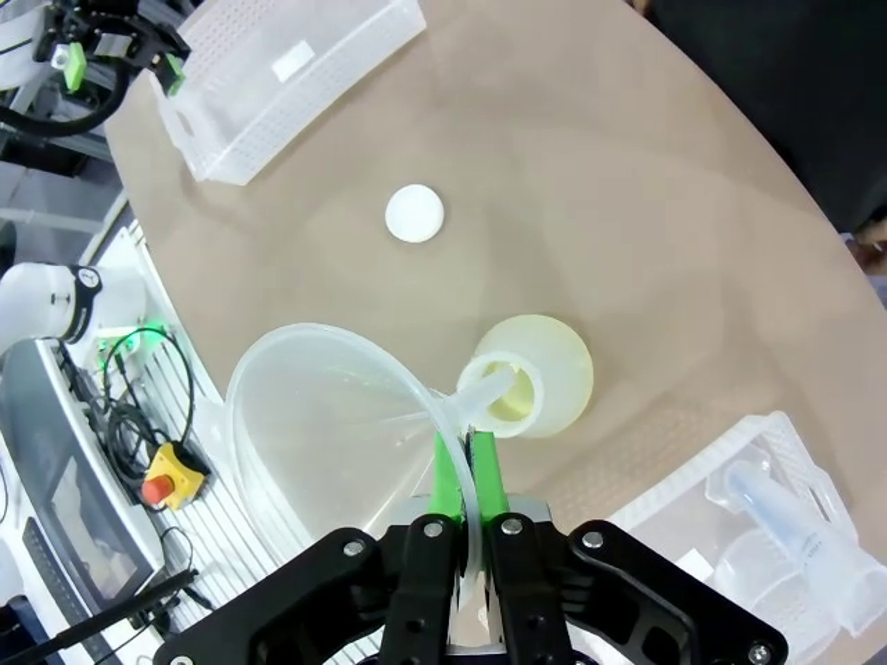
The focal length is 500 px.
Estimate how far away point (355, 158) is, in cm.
47.9
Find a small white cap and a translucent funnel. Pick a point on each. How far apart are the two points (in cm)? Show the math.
Small white cap: at (415, 215), depth ≈ 45.2 cm
Translucent funnel: at (326, 414), depth ≈ 17.6 cm
Offset in the image plane ≈ 14.2 cm
Depth offset = 45.2 − 17.6 = 27.6 cm
Straight-line distance = √(offset in the image plane² + depth offset²) = √(14.2² + 27.6²) = 31.0 cm
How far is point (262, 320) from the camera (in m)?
0.509
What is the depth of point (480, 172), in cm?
44.3
